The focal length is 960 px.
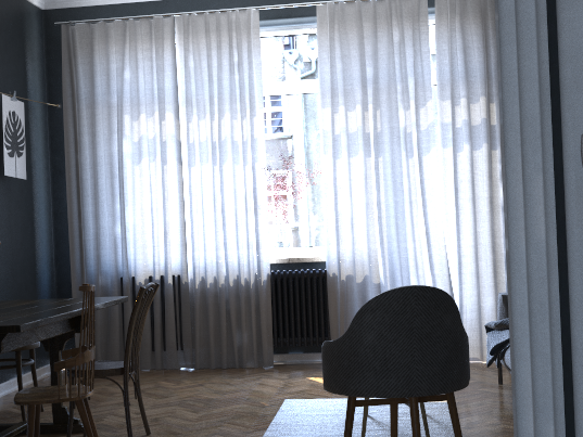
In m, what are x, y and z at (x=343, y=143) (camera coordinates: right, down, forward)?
(0.40, -0.57, 7.39)

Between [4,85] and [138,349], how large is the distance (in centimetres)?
287

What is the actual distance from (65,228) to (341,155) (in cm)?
233

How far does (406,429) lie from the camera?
4938 mm

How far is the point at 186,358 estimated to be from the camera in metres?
7.50

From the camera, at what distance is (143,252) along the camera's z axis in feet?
24.7

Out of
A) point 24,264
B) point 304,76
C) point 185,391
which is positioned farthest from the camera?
point 304,76

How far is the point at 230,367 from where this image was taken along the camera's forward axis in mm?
7466

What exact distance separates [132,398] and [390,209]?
244cm

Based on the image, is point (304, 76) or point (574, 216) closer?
point (574, 216)

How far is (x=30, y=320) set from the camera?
4.01 meters

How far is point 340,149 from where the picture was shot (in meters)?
7.35

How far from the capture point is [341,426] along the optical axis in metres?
5.08

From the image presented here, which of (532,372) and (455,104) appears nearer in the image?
(532,372)

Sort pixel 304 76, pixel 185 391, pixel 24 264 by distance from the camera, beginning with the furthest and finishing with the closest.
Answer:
pixel 304 76
pixel 24 264
pixel 185 391

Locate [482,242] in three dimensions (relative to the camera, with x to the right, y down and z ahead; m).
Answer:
(1.42, 0.18, 7.23)

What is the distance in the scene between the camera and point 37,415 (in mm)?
4377

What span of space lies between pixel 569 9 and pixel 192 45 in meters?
6.87

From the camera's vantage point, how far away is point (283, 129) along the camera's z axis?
7.82m

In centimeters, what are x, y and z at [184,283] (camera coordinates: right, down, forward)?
(-84, 51, 749)

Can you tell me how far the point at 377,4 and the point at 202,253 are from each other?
2.32 metres

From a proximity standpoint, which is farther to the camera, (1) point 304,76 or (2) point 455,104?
(1) point 304,76

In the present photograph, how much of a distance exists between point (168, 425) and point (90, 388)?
45.0 inches
